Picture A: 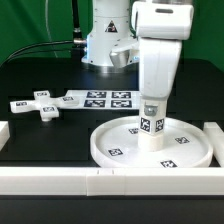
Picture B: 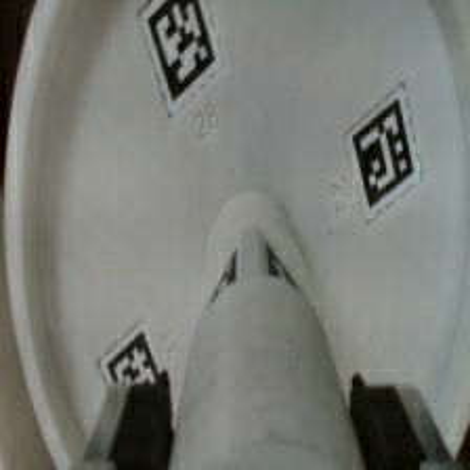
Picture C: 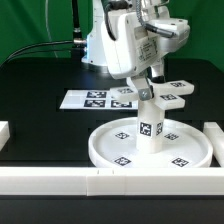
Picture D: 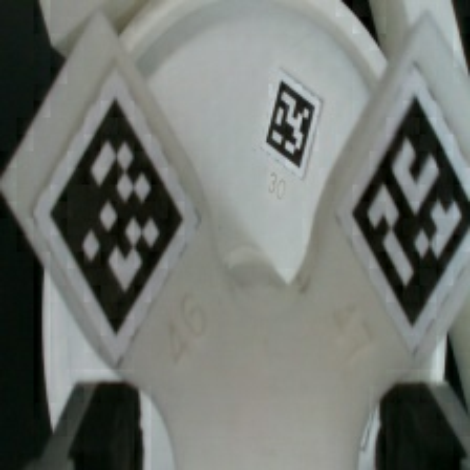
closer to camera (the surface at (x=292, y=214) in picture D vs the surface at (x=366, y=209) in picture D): the surface at (x=366, y=209) in picture D
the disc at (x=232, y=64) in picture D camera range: 17.5 centimetres
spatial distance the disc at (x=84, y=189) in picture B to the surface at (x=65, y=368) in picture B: 5.0 centimetres
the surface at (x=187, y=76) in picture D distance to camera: 17.5 centimetres
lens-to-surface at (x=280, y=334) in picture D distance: 7.2 centimetres
